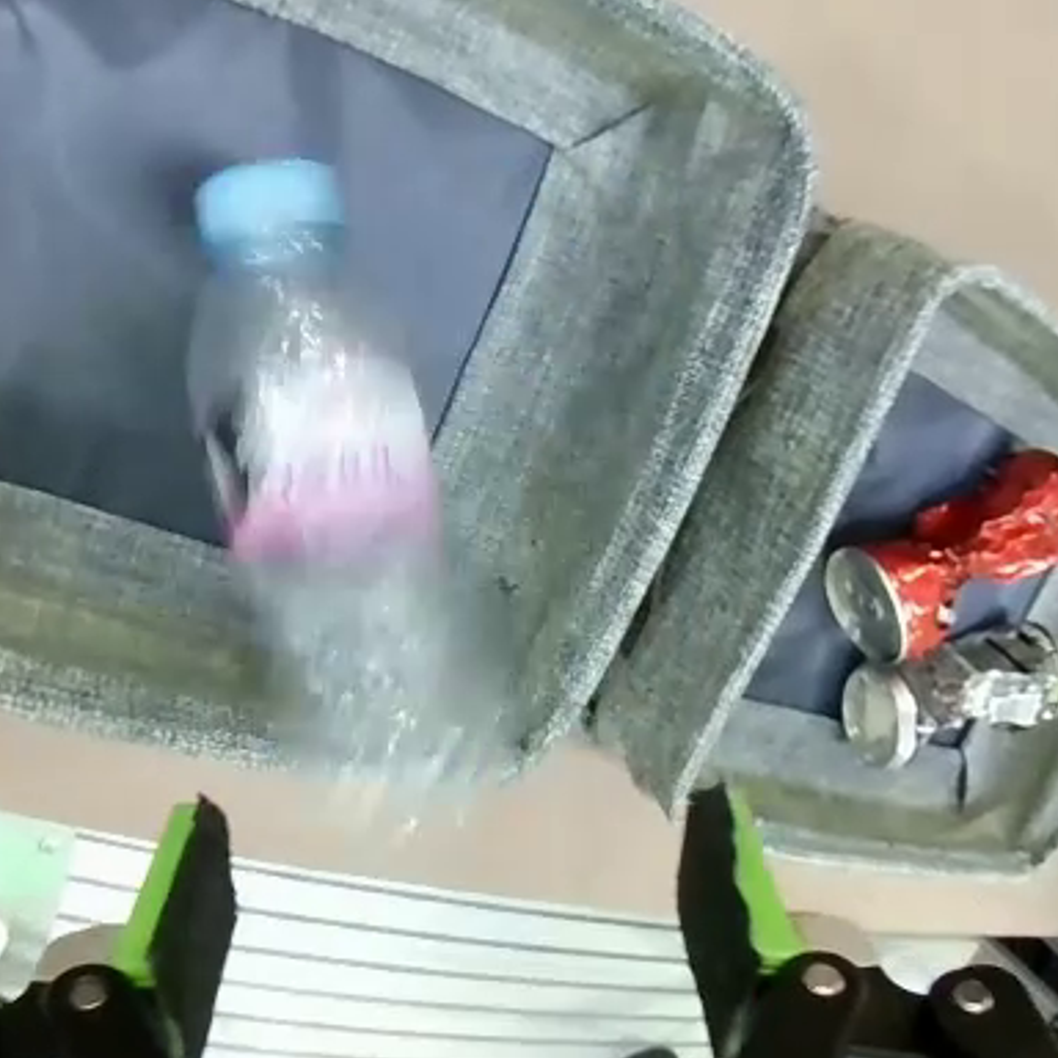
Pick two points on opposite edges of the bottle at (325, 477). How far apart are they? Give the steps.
True size ≈ 18.6 cm
Edge pixels: (240, 169), (416, 803)
Size in pixels = √((416 − 240)² + (803 − 169)²) = 658 px
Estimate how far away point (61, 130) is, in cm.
25.8
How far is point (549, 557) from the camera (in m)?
0.32
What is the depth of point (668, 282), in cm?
28.6
